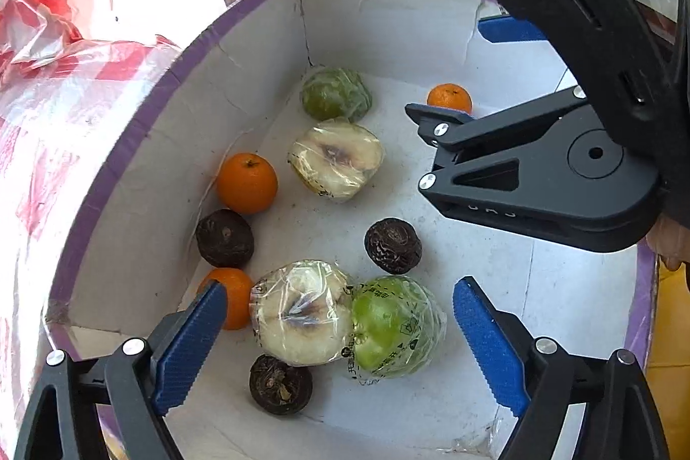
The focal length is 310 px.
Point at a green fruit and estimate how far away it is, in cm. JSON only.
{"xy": [333, 91], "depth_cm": 23.9}
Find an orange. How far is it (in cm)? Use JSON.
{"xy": [246, 178], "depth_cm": 20.0}
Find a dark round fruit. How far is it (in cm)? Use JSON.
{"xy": [391, 239], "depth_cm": 19.0}
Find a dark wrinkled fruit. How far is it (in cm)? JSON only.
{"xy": [223, 235], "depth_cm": 19.6}
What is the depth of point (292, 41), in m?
0.247
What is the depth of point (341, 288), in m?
0.166
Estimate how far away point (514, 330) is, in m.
0.073
